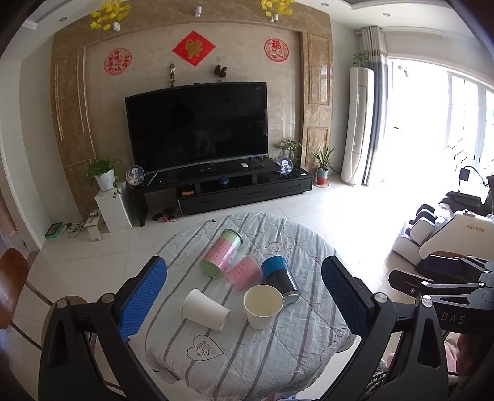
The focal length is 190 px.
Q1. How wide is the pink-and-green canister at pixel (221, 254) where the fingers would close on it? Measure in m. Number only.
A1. 0.060

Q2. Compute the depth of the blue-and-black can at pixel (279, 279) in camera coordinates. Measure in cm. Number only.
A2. 38.5

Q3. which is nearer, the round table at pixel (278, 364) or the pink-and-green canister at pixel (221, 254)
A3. round table

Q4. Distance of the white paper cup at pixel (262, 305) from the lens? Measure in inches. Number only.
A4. 12.1

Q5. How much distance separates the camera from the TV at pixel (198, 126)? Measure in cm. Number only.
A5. 171.7

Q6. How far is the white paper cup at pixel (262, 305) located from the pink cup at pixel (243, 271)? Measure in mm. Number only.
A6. 117

